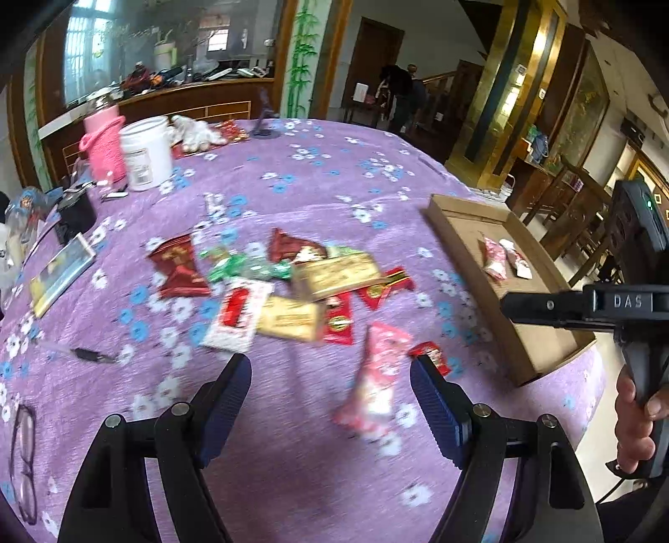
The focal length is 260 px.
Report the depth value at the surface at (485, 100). The surface at (485, 100) sits about 141.7 cm away.
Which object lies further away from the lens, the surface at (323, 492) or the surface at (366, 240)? the surface at (366, 240)
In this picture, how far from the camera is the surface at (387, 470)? Close to 15.0 cm.
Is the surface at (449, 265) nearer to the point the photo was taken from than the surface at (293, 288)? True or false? False
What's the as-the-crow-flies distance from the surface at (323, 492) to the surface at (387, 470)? My estimate is 5.0 cm.
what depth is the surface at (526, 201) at 213.2 cm or so.
